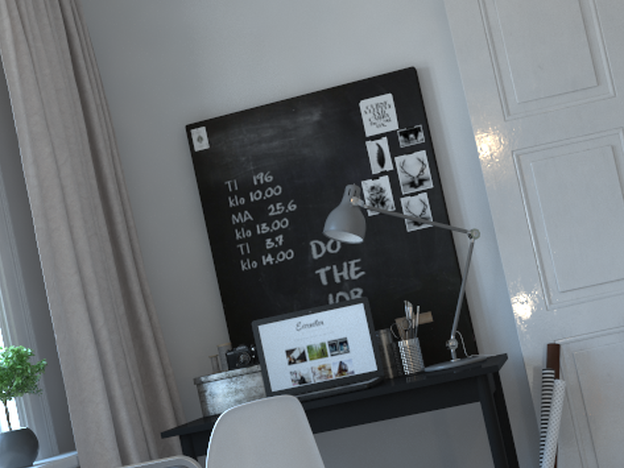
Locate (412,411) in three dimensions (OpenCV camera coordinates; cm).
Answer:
(33, 59, 382)

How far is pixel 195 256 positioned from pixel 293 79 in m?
0.81

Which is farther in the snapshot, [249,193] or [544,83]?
[249,193]

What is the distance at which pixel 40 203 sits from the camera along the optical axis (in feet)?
12.9

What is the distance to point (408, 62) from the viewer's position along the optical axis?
4609 mm

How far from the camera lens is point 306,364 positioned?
425 cm

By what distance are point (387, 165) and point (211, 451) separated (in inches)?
63.7

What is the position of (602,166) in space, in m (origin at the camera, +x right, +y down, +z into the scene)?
(1.07, -0.25, 4.33)

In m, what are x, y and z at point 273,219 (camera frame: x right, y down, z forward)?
(-0.15, -0.06, 4.63)

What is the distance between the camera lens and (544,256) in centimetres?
432

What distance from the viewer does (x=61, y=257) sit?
4.01 m

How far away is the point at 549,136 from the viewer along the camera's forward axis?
4.35 m

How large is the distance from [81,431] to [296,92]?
5.33 ft

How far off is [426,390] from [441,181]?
104 centimetres

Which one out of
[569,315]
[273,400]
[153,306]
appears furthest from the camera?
[153,306]

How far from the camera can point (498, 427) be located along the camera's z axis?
3756mm

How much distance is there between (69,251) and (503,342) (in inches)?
65.9

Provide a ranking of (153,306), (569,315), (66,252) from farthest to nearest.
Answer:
(153,306), (569,315), (66,252)

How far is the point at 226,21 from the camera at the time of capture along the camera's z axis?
4.77m

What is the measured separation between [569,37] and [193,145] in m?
1.52

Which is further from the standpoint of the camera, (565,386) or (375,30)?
(375,30)

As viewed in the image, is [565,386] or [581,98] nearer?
[565,386]

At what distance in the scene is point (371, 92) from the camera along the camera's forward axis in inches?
180
